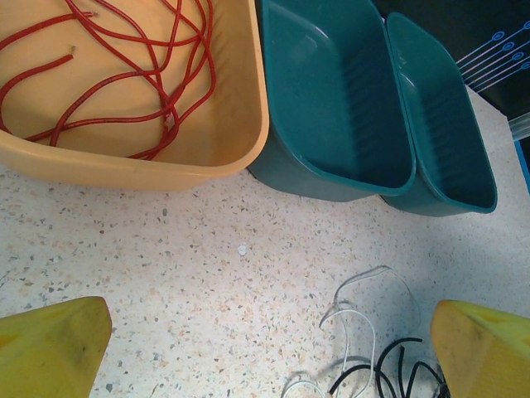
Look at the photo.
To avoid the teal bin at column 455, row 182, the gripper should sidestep left.
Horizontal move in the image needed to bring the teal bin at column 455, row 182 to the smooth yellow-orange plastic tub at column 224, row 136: left.
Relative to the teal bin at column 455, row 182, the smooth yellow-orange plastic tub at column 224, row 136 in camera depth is closer.
